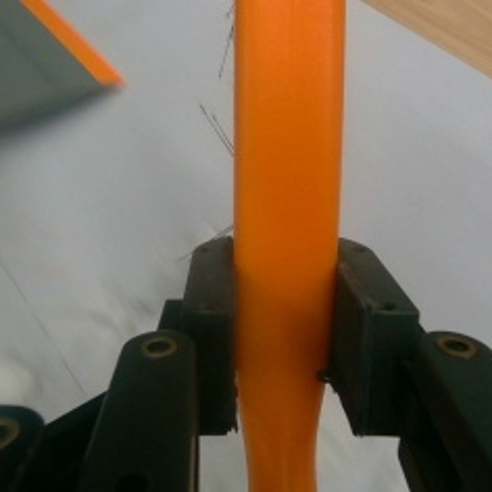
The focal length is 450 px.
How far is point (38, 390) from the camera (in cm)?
21.7
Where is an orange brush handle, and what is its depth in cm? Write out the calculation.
Location: (290, 30)
Endpoints: (236, 250), (336, 250)
Apparent span = 336 - 236 = 100 px
Actual span ≈ 2.0 cm
Depth = focal length × actual span / apparent span = 450 × 2.0 / 100 = 9.0 cm
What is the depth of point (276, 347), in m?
0.093
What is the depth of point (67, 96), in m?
0.300
